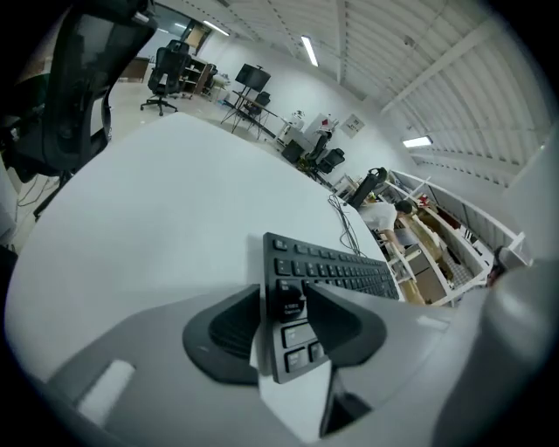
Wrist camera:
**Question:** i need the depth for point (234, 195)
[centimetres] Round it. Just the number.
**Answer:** 18

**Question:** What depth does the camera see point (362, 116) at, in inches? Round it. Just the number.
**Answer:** 110

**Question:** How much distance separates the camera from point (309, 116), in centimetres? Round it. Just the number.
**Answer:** 327

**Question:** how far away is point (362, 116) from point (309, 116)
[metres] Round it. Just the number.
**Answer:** 1.51

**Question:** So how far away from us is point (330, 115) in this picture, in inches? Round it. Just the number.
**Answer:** 114

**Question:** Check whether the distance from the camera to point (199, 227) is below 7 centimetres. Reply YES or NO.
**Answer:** NO.

